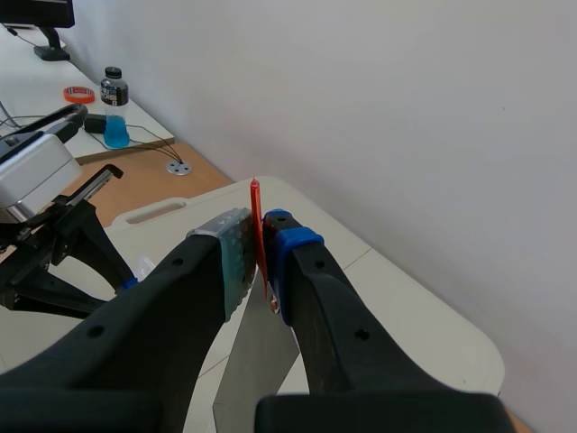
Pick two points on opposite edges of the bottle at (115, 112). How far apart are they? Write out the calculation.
Actual size ≈ 22.7 cm
Opposite edges: (114, 67), (116, 148)
Size in the image = sqrt((116 - 114)^2 + (148 - 67)^2) = 81 px
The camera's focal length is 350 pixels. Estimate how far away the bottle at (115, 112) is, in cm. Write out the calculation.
Depth = focal length * actual size / size in the image = 350 * 22.7 / 81 = 98.1 cm
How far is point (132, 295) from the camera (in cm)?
7.4
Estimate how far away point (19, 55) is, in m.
1.30
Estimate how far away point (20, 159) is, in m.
0.16
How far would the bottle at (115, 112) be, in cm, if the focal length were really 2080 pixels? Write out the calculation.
Depth = focal length * actual size / size in the image = 2080 * 22.7 / 81 = 582.9 cm
